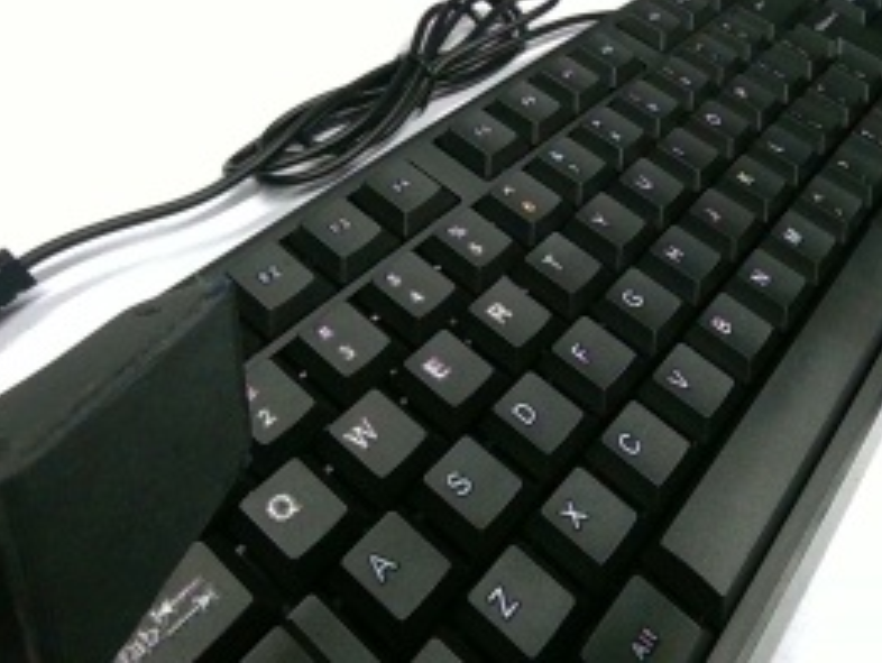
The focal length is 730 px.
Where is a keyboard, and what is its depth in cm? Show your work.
Position in the image: (587, 314)
Edge pixels: (335, 186), (858, 450)
Size in pixels = √((858 − 335)² + (450 − 186)²) = 586 px
Physical size ≈ 13.1 cm
Distance from the camera = focal length × physical size ÷ size in pixels = 730 × 13.1 ÷ 586 = 16.3 cm
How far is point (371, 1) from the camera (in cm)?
26.0
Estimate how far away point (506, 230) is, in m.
0.17
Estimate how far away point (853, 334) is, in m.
0.17
